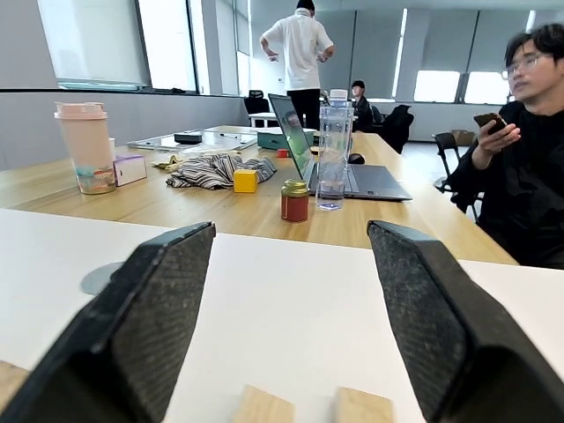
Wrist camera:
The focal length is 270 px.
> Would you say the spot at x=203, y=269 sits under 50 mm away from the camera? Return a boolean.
False
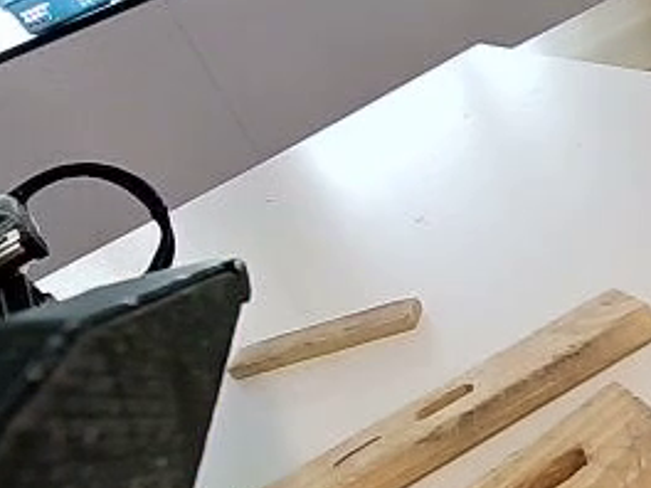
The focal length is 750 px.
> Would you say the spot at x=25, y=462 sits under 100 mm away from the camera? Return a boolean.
True
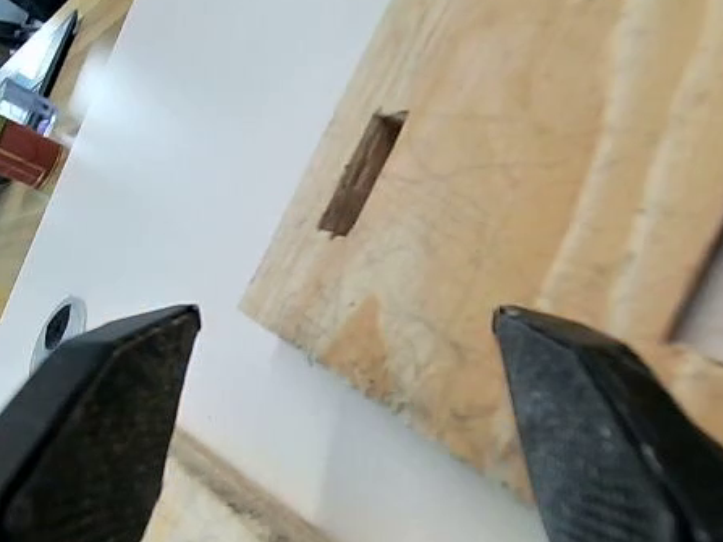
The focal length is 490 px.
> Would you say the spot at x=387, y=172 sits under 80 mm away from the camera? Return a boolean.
False
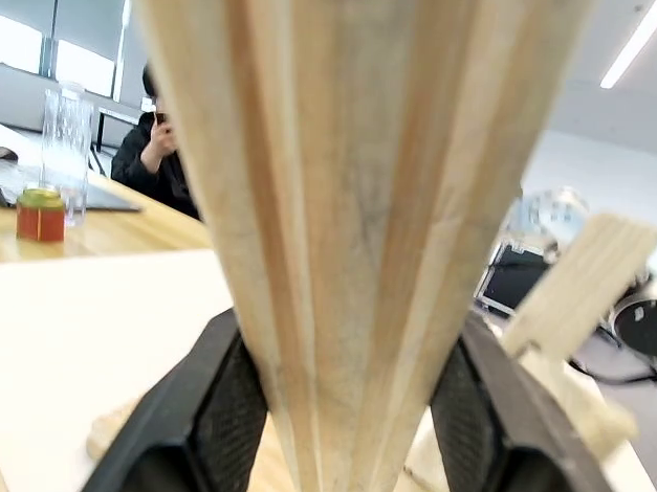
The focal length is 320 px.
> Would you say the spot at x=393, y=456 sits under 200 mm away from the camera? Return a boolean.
True
